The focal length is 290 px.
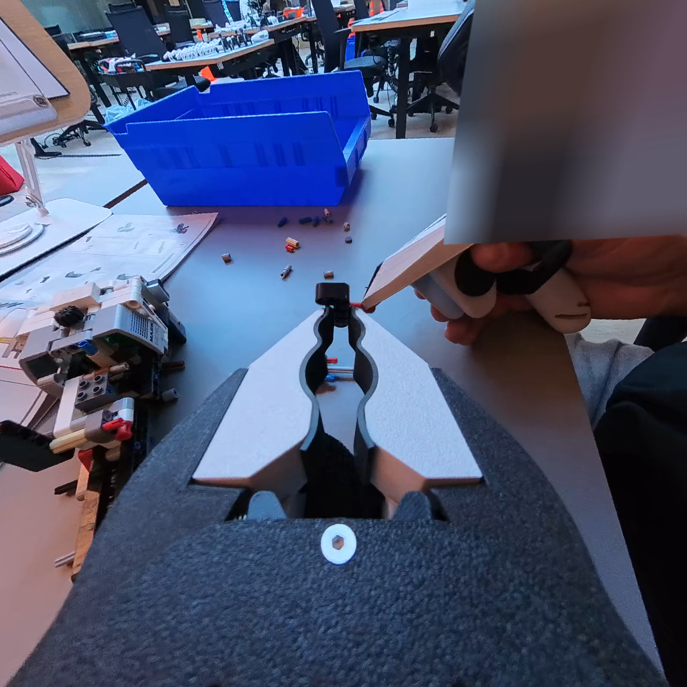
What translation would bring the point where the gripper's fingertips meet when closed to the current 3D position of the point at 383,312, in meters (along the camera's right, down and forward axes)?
(0.034, -0.012, 0.095)

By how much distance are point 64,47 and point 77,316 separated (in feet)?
17.91

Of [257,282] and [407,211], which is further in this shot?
[407,211]

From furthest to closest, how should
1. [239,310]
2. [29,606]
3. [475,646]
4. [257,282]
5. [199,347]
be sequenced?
[257,282], [239,310], [199,347], [29,606], [475,646]

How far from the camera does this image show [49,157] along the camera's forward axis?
131.67 inches

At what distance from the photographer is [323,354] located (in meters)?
0.11

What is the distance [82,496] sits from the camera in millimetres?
165

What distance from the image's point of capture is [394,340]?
0.11 metres

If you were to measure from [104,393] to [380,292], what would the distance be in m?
0.16

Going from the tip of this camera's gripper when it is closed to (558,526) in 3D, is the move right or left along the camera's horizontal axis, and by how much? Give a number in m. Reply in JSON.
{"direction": "right", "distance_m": 0.042}

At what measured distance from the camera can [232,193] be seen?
387 mm

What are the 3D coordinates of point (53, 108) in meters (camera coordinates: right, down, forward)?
(-0.326, -0.265, 0.324)

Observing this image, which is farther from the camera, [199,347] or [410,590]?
[199,347]

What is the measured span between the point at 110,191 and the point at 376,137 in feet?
9.72

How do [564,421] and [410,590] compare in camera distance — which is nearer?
[410,590]

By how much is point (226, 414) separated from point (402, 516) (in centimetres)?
5.2

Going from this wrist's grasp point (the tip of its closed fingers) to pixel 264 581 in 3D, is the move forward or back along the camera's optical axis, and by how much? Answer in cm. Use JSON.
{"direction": "back", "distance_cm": 10.7}

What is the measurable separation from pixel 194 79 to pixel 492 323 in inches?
140.83

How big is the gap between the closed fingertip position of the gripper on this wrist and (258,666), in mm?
129

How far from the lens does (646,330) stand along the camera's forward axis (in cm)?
39.5

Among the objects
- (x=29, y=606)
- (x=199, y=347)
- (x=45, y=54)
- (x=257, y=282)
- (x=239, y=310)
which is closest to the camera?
(x=29, y=606)

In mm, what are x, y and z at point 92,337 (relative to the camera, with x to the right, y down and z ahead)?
(-147, -4, 169)

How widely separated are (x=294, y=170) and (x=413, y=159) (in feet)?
0.71

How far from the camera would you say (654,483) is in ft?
0.65

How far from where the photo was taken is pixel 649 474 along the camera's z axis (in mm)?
202

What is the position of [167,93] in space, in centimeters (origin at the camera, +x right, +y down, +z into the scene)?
(-148.5, -211.4, 243.4)

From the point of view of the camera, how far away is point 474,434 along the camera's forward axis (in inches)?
2.91
